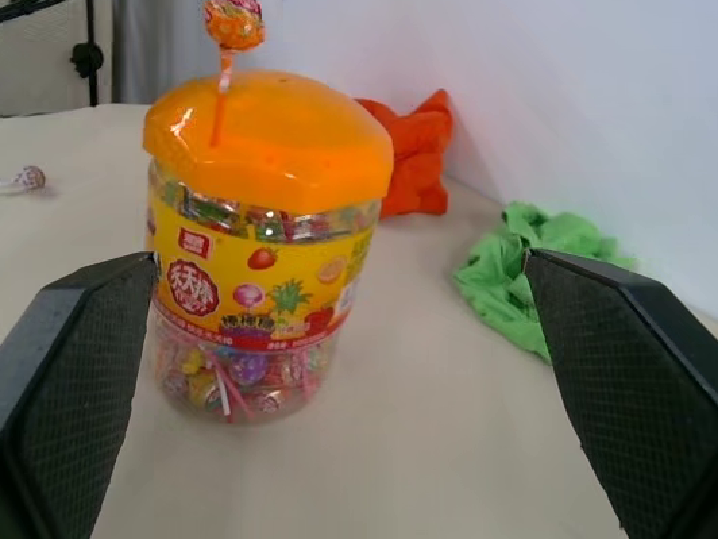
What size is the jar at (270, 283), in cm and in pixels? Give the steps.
Real size ≈ 22.7 cm
Edges: (266, 72), (274, 416)
Size in the image = √((274 − 266)² + (416 − 72)²) = 344 px
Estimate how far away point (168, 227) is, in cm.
30.0
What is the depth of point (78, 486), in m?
0.067
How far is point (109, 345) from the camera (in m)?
0.077
